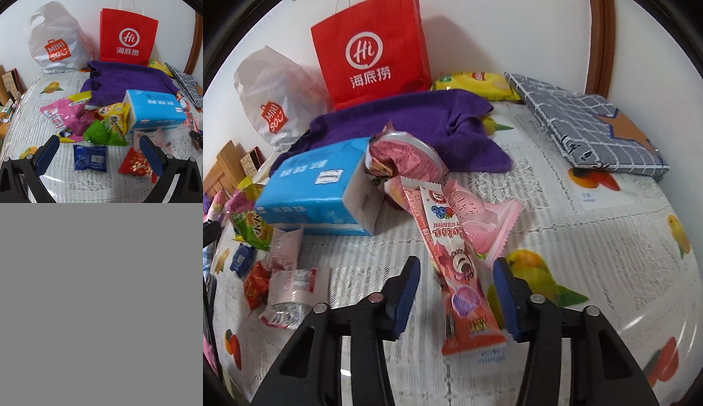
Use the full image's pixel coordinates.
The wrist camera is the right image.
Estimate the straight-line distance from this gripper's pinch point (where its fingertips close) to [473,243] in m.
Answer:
0.019

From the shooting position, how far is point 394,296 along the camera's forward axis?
3.01 inches

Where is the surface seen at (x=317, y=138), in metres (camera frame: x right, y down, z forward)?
(-0.294, -0.154, 0.303)

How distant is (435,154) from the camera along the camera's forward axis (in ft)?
0.501

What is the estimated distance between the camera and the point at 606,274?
4.65 inches

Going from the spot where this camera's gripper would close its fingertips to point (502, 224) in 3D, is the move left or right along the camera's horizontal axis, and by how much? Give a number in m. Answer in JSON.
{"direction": "right", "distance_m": 0.032}

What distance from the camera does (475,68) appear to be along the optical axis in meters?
0.385

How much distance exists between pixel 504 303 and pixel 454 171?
15.1 cm

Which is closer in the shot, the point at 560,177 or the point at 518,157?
the point at 560,177

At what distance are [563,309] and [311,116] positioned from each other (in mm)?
537

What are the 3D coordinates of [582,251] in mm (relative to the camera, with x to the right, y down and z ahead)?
(106, 33, 135)

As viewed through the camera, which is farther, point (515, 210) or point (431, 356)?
point (515, 210)

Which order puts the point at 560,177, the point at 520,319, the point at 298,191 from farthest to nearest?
the point at 560,177, the point at 298,191, the point at 520,319

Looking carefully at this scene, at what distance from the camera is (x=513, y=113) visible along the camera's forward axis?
11.82 inches

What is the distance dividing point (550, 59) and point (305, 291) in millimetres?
644

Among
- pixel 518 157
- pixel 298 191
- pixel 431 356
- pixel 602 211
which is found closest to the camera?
pixel 431 356

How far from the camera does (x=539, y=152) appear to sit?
0.717 feet

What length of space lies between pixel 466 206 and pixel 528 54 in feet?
1.580

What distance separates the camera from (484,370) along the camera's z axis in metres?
0.088

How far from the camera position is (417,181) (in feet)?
0.443

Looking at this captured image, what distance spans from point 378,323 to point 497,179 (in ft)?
0.557

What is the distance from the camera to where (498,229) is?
0.135 metres

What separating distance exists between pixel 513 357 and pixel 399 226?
13.8cm

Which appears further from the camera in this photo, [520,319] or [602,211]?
[602,211]

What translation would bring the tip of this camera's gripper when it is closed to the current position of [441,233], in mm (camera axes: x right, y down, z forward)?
(-11, -24, -12)

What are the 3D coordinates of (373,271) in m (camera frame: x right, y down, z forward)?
(-0.067, 0.047, 0.139)

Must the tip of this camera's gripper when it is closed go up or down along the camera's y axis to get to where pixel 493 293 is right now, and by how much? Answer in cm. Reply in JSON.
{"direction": "down", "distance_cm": 2.0}
